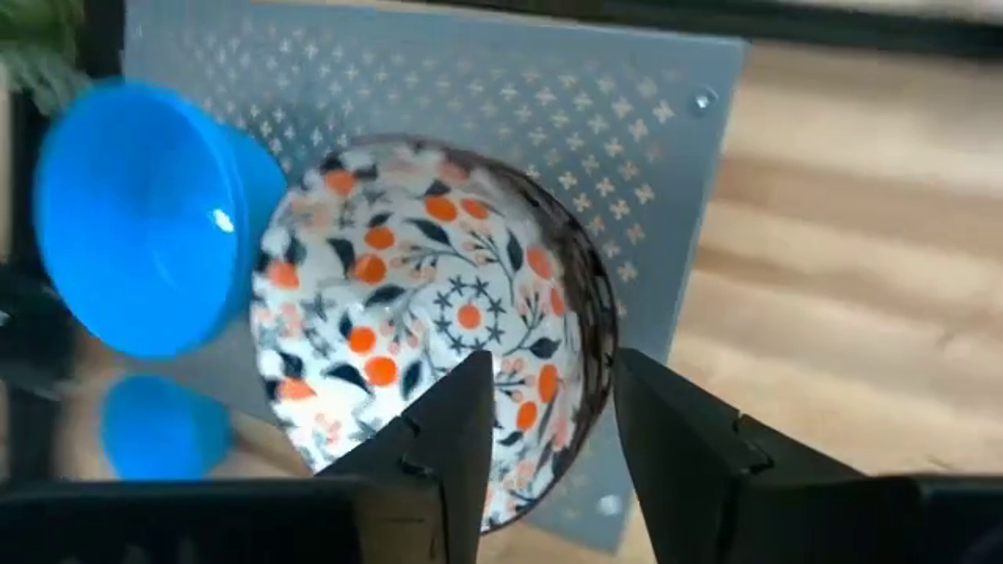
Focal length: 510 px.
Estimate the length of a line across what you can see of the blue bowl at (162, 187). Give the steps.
Real span ≈ 11.7 cm
Edges: (106, 343), (185, 102)
Span in pixels = √((185 - 106)² + (343 - 102)²) = 254 px
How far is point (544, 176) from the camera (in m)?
0.21
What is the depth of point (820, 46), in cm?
28.9
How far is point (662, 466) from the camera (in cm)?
7.9
